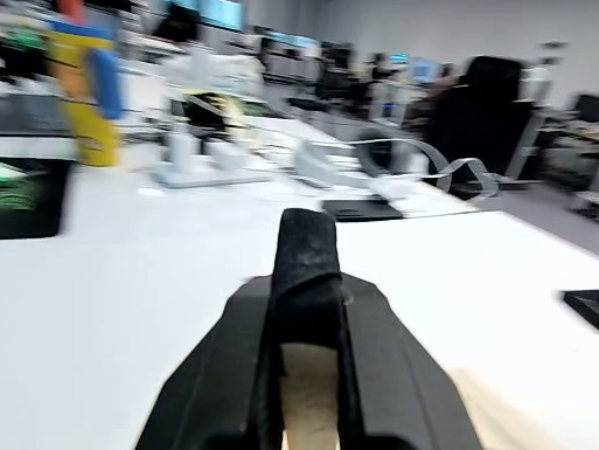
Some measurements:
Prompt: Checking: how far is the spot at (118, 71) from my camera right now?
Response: around 56.9 centimeters

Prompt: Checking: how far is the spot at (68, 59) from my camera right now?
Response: around 56.7 centimeters

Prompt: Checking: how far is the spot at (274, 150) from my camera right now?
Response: around 95.0 centimeters

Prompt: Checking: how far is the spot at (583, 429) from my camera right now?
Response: around 28.3 centimeters

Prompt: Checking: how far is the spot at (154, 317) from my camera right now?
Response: around 32.7 centimeters

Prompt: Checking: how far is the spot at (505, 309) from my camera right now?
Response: around 43.5 centimeters

